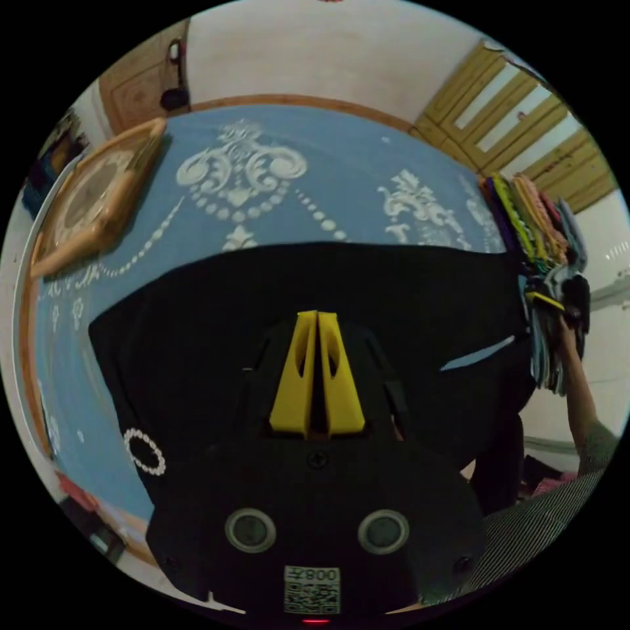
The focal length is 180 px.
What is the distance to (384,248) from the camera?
261 mm

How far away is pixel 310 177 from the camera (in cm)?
27.6

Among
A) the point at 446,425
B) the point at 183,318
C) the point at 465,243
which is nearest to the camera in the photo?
the point at 183,318

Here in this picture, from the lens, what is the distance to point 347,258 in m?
0.24

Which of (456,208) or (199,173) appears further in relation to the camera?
(456,208)

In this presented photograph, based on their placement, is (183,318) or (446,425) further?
(446,425)

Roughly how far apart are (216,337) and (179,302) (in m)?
0.06

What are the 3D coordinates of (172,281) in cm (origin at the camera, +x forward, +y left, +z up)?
(17.5, 17.0, 4.5)

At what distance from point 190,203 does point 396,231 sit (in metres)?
0.36

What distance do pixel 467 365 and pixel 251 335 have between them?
394mm

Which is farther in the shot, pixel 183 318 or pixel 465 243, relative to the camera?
pixel 465 243

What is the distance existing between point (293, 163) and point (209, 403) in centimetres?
40.9

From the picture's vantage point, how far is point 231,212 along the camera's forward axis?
9.30 inches

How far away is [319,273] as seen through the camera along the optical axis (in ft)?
0.74

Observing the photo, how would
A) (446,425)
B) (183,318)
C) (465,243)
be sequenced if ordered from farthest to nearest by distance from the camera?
(465,243) → (446,425) → (183,318)

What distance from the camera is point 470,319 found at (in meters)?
0.31

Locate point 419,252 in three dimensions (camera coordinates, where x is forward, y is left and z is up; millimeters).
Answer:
(288, -185, 122)

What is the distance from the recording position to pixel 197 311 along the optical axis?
18.2 cm

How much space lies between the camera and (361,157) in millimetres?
316

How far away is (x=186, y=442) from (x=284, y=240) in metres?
0.29

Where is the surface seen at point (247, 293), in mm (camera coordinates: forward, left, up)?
(201, 79, 31)

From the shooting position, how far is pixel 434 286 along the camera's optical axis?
0.950 ft

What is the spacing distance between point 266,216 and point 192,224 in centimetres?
11.5
